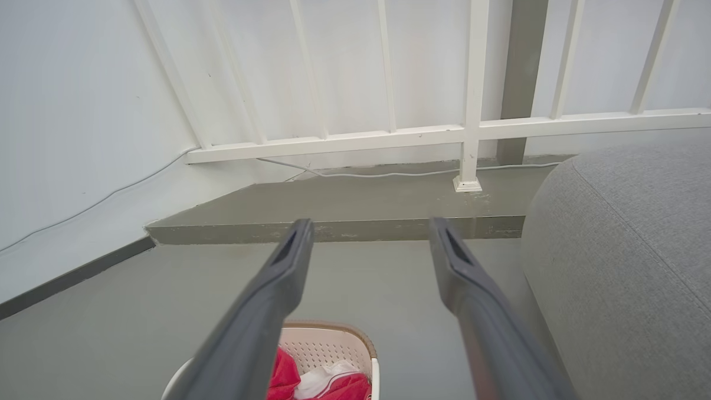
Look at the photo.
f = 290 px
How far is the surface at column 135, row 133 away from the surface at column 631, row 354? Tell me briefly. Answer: roughly 111.5 centimetres
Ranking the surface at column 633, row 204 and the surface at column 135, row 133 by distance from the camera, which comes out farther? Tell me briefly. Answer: The surface at column 135, row 133 is more distant.
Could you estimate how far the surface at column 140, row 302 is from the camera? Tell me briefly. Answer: 76.2 centimetres from the camera.
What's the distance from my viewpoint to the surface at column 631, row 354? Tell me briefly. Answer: Roughly 25.6 centimetres.
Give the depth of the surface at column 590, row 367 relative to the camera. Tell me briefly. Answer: 31.4 centimetres or so.
